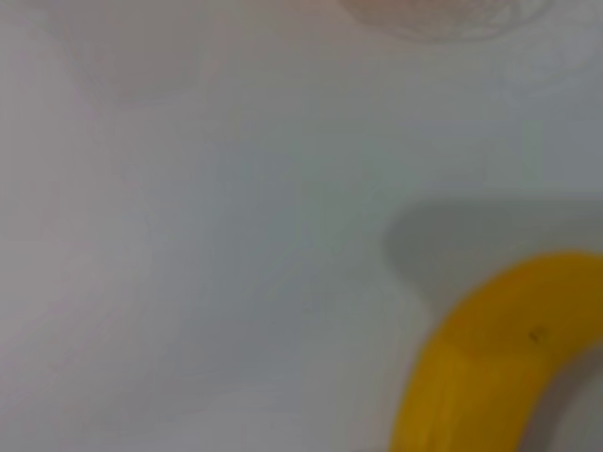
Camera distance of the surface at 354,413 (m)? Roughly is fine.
Its depth is about 0.20 m.

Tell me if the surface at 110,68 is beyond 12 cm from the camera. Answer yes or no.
Yes

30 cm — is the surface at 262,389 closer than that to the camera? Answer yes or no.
Yes

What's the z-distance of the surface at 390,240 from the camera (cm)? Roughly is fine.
22 cm or so.

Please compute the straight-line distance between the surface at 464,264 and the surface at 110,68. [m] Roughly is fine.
Looks like 0.18 m.

